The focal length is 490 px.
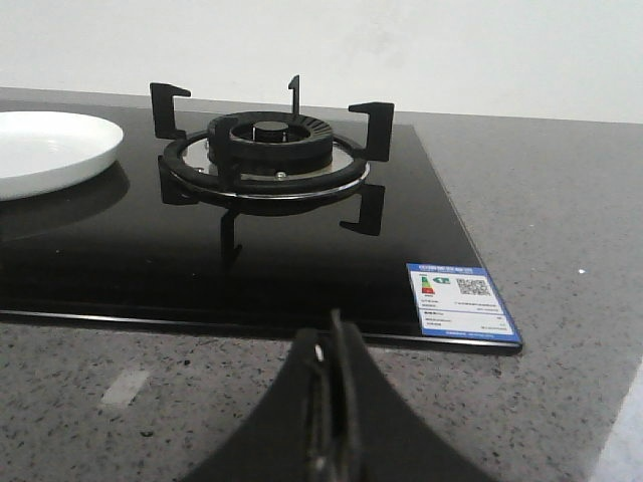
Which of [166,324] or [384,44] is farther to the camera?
[384,44]

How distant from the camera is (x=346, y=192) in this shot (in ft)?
1.29

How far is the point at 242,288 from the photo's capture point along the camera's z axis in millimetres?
263

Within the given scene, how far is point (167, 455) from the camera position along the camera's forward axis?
17.7 centimetres

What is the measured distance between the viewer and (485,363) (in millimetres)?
230

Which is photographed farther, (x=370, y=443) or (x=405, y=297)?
(x=405, y=297)

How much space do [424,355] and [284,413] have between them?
0.17 meters

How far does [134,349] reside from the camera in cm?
22.4

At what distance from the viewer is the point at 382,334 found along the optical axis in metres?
0.23

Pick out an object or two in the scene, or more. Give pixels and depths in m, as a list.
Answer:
- blue label [459,301]: 0.262 m

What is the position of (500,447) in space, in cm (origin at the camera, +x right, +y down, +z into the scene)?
(6.9, 8.2, 18.8)

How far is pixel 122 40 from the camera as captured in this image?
0.66m

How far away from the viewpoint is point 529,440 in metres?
0.19

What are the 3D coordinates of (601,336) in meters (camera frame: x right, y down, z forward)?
(0.144, 0.055, 0.254)

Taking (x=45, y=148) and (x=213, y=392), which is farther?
(x=45, y=148)

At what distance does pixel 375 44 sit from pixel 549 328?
498mm

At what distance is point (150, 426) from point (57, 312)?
0.283 ft

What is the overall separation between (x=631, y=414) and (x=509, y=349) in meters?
0.05
